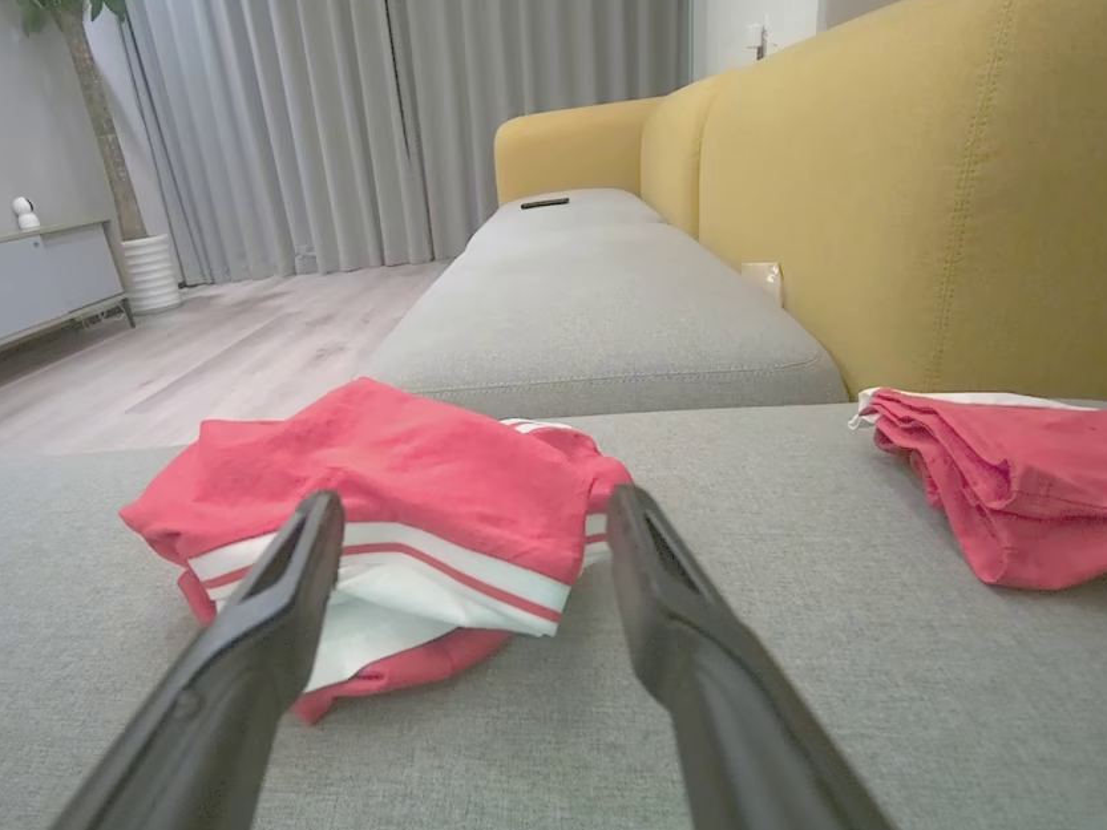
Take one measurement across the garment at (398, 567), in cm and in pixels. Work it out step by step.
Physical size ≈ 12.7 cm
Opposite edges: (340, 388), (434, 678)
Size in pixels = √((434 - 340)² + (678 - 388)²) = 305 px
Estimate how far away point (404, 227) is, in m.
3.856
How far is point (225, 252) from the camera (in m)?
4.065
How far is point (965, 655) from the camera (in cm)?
23.1
